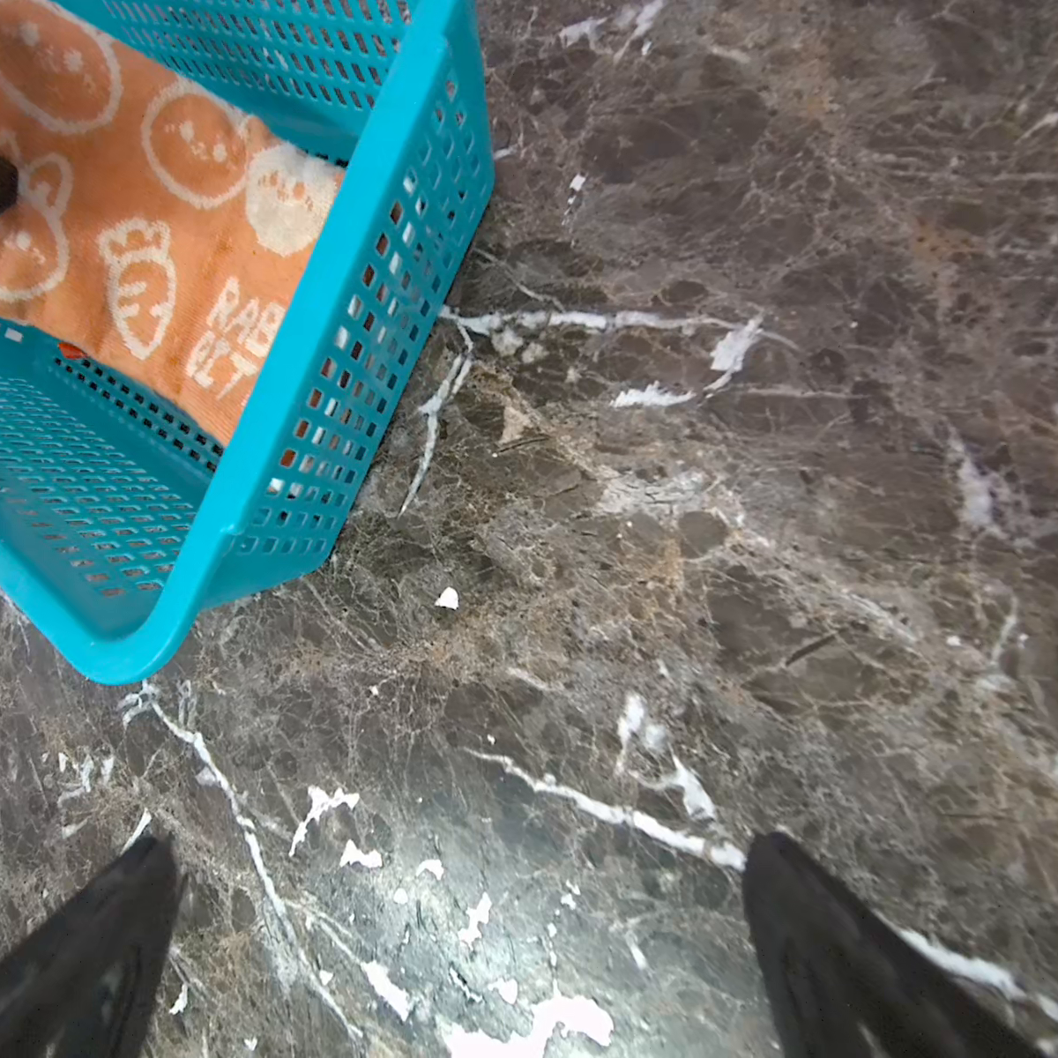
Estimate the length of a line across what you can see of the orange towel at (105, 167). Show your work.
True size ≈ 12.1 cm
Edge pixels: (26, 322), (159, 64)
Apparent size = sqrt((159 - 26)^2 + (322 - 64)^2) = 290 px
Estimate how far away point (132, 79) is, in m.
0.249
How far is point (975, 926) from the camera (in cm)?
16.9
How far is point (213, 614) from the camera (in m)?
0.308
